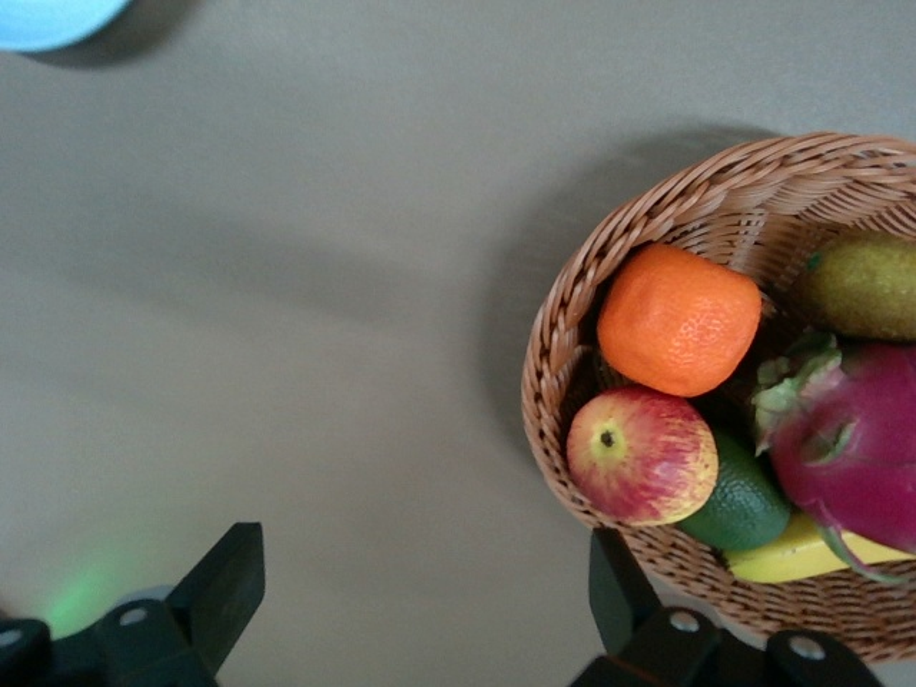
**If the gripper moved sideways into the apple, which side of the gripper, left or right, would lead into the contact, as the camera sees it?**
right

**Which side of the image, left or right, is nearer to the apple?**
right

**If only the gripper can be moved, which way, left or right, should it go in the camera image to line up with the orange fruit at 679,318?**
right

